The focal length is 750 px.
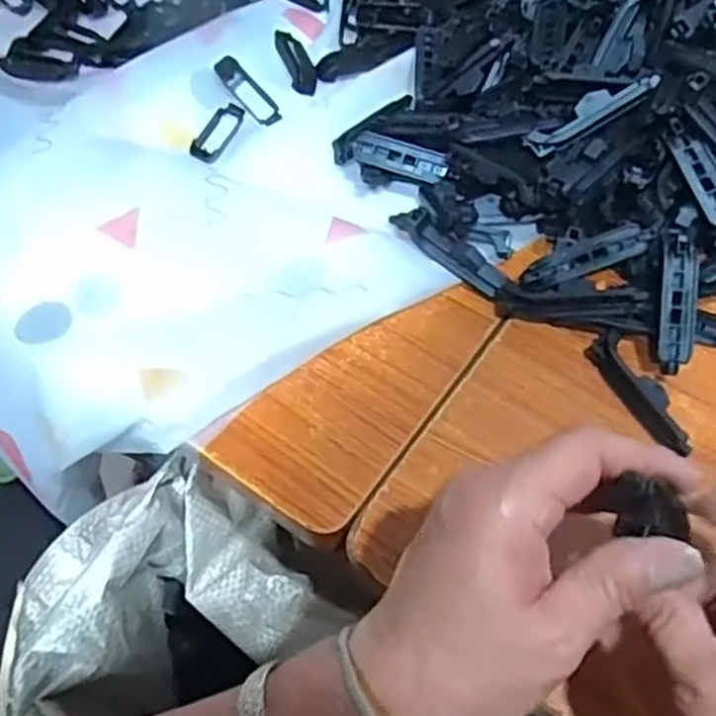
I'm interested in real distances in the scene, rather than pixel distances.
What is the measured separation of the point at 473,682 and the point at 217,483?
0.946ft

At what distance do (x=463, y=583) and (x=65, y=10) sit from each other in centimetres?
54.4

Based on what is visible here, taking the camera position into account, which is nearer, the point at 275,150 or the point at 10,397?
the point at 10,397

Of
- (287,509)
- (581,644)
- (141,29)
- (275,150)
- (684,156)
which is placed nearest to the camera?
(581,644)

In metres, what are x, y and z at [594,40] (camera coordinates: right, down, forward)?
(0.138, -0.185, 0.434)

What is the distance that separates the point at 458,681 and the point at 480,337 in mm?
221

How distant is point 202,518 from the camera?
47.1 centimetres

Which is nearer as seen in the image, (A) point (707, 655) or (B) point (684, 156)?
(A) point (707, 655)

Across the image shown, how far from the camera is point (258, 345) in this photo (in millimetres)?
407

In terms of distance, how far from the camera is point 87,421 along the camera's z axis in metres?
0.402

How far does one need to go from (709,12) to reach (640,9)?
0.038 meters

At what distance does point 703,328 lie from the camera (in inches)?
16.28

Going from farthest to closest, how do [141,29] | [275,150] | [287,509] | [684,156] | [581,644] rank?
[141,29]
[275,150]
[684,156]
[287,509]
[581,644]

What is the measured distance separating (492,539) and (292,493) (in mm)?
159

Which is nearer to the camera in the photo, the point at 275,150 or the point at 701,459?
the point at 701,459

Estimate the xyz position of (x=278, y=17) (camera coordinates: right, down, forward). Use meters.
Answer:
(-0.057, -0.246, 0.538)

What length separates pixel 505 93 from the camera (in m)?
0.449

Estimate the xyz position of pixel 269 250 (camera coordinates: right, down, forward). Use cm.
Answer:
(-5.2, -6.3, 43.5)

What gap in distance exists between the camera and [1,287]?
1.443 ft

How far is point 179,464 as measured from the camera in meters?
0.465

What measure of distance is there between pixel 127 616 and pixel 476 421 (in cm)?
22.8

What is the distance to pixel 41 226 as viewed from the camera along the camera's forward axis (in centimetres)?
44.1

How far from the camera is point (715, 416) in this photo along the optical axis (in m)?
0.396
